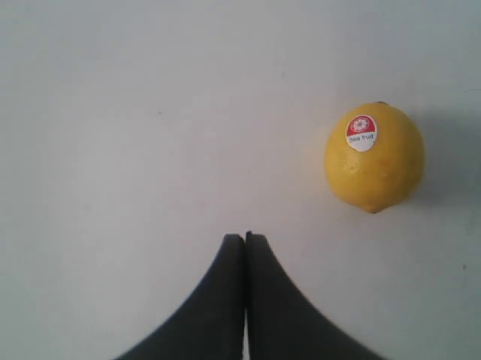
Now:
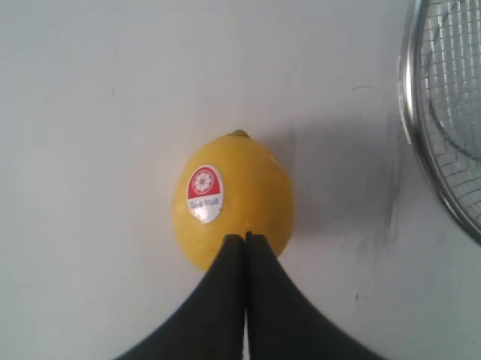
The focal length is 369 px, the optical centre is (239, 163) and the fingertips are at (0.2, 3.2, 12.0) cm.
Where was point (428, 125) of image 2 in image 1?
out of view
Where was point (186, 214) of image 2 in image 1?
[343, 149]
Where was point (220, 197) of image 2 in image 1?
[374, 134]
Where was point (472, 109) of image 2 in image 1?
out of view
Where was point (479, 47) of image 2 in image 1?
out of view
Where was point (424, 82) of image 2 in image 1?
out of view
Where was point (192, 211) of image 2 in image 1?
[350, 144]
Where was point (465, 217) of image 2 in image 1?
out of view
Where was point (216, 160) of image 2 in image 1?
[369, 112]
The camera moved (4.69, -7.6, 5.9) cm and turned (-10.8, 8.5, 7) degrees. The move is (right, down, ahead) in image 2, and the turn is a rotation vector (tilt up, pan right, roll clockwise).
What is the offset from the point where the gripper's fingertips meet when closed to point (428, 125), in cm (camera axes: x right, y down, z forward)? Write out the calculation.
Match in image 1: out of view, so can't triangulate
Depth by eye: about 21.2 cm
Right of the camera = (x - centre x) * depth / focal length = (428 - 239) * 21.2 / 369 = 10.9 cm
Down from the camera = (y - centre y) * depth / focal length = (125 - 163) * 21.2 / 369 = -2.2 cm
Offset = (right, down, depth) - fingertips = (10.9, -2.2, 21.2) - (0.2, 3.2, 12.0) = (10.7, -5.4, 9.2) cm
Is that point where the fingertips would close? no
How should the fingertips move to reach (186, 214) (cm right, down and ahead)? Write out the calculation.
Match in image 1: (343, 149)
Lens distortion: small
Without the rotation = (343, 149) rotated by (10.8, -8.5, -7) degrees = (281, 70)
Disparity in y = 70 - 214 = -144 px
Pixels from centre = 70 - 163 = -93 px
Depth = (focal length * move down - pixels from centre * move ahead) / disparity = (369 * (-7.6) - (-93) * 5.9) / (-144) = (-2804.4 - (-548.7)) / (-144) = -2255.7 / (-144) = 15.7 cm
Right of the camera = (x - centre x) * depth / focal length = (186 - 239) * 15.7 / 369 = -2.3 cm
Down from the camera = (y - centre y) * depth / focal length = (214 - 163) * 15.7 / 369 = 2.2 cm
Offset = (right, down, depth) - fingertips = (-2.3, 2.2, 15.7) - (0.2, 3.2, 12.0) = (-2.5, -1.0, 3.7) cm
Is that point where the fingertips would close? no
